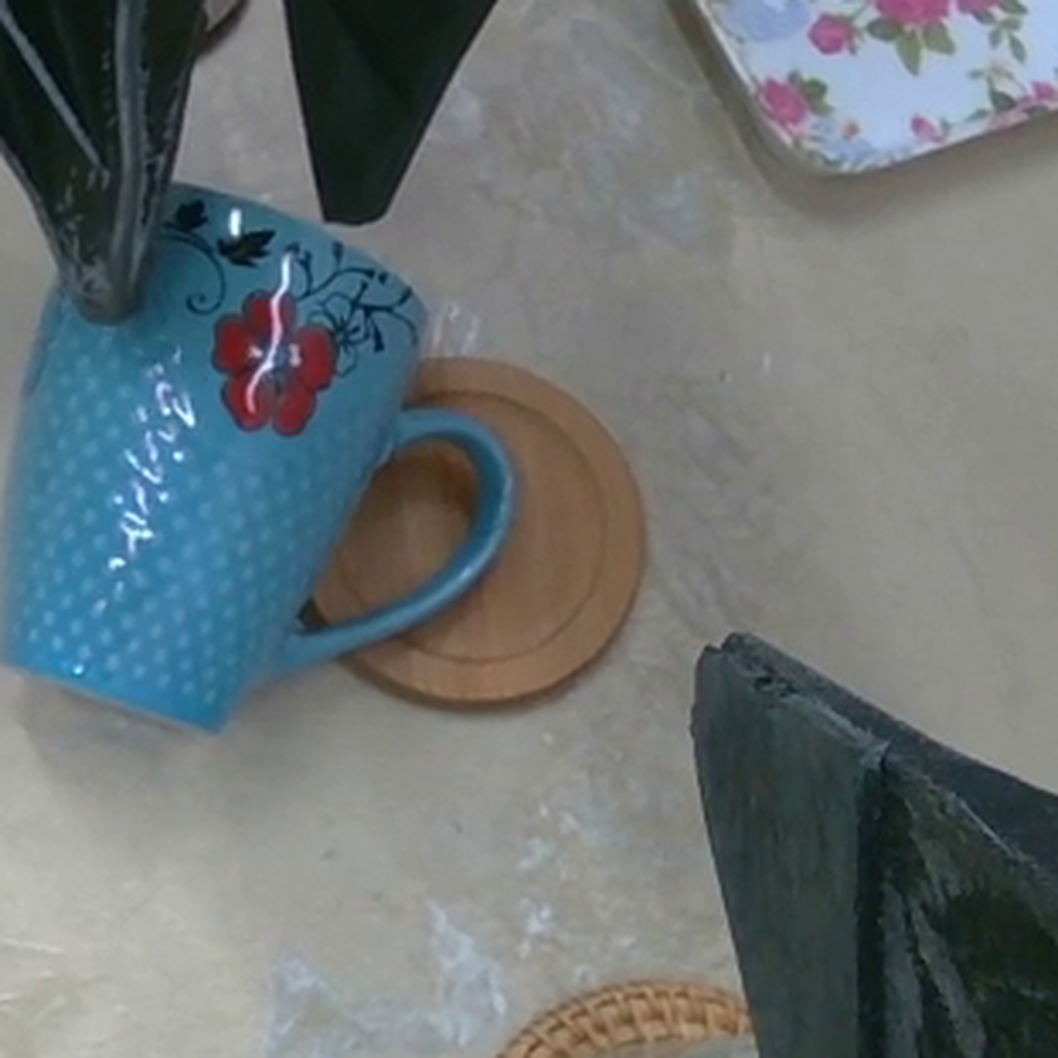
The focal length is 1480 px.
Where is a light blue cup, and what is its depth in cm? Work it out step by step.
Pixel: (212, 423)
Edge pixels: (190, 722), (329, 234)
Span in the image = sqrt((329 - 190)**2 + (722 - 234)**2) = 507 px
Real span ~ 10.3 cm
Distance from the camera = focal length * real span / span in the image = 1480 * 10.3 / 507 = 30.1 cm
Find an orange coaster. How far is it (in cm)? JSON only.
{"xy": [515, 641], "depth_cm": 36.0}
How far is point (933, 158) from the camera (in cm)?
42.0
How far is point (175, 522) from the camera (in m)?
0.295
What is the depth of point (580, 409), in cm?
37.8
